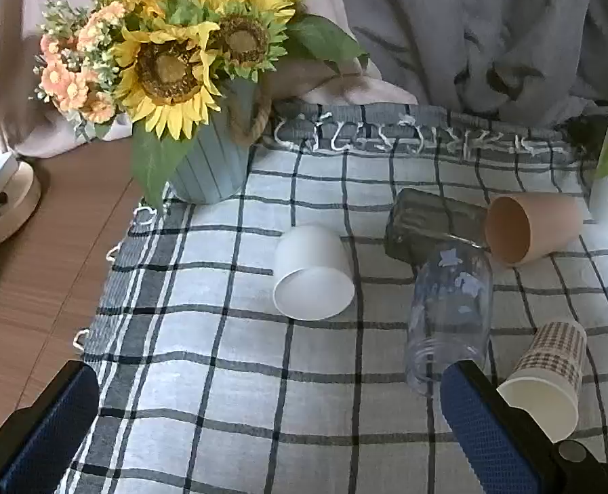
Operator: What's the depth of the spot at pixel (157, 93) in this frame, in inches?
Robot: 12 in
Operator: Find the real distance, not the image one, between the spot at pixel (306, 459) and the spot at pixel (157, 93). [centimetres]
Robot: 30 cm
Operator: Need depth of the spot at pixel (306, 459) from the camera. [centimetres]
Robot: 28 cm
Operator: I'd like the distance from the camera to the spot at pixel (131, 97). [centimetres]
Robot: 29 cm
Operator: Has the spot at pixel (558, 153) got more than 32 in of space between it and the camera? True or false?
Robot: False
